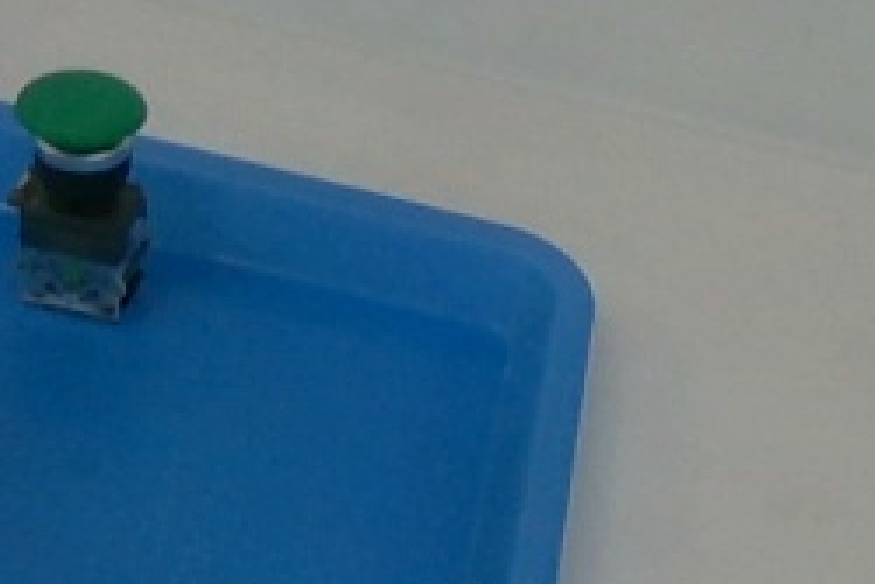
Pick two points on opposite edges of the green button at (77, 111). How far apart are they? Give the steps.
Actual span ~ 3.7 cm
Endpoints: (15, 111), (145, 111)
Span in pixels = 145 - 15 = 130 px
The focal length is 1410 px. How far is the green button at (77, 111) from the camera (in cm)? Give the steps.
Distance = focal length * actual span / span in pixels = 1410 * 3.7 / 130 = 40.1 cm
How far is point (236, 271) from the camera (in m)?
0.49
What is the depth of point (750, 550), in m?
0.46
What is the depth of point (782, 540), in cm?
46.3
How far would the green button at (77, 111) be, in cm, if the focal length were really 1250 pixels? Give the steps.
Distance = focal length * actual span / span in pixels = 1250 * 3.7 / 130 = 35.6 cm
